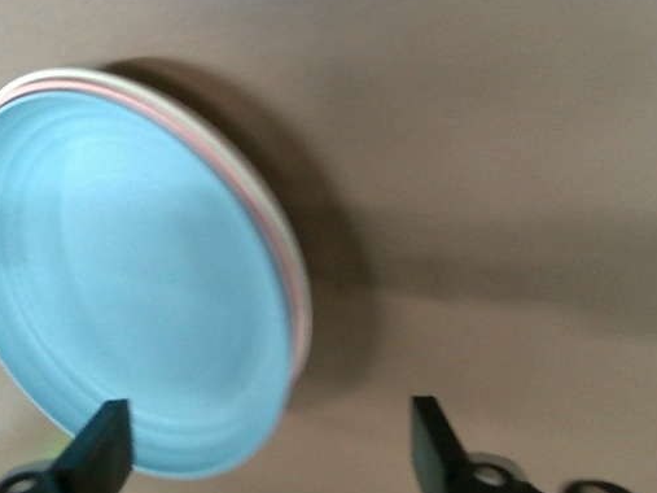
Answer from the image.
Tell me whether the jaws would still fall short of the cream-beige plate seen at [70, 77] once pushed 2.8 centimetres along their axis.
Yes
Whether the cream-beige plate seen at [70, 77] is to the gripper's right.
No
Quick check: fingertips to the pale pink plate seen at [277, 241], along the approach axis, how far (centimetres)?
4.8 centimetres
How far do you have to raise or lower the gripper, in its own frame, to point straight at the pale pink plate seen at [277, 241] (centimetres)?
Up: 4.7 centimetres
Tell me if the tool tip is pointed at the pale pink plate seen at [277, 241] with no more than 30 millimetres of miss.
No
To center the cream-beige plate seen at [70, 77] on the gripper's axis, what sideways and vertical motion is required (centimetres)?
Left: 8.8 centimetres, up: 11.5 centimetres
